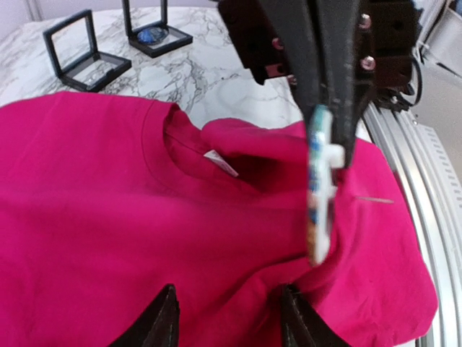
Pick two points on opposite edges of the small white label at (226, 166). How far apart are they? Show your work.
True size ≈ 2.8 cm
Opposite edges: (207, 152), (237, 174)
Apparent size = √((237 − 207)² + (174 − 152)²) = 37 px
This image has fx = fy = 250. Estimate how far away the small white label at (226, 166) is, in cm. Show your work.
Distance = focal length × true size / apparent size = 250 × 2.8 / 37 = 18.9 cm
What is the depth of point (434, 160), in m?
0.255
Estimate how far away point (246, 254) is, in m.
0.123
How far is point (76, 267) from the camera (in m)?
0.134
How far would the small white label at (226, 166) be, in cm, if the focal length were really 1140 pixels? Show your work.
Distance = focal length × true size / apparent size = 1140 × 2.8 / 37 = 86.3 cm
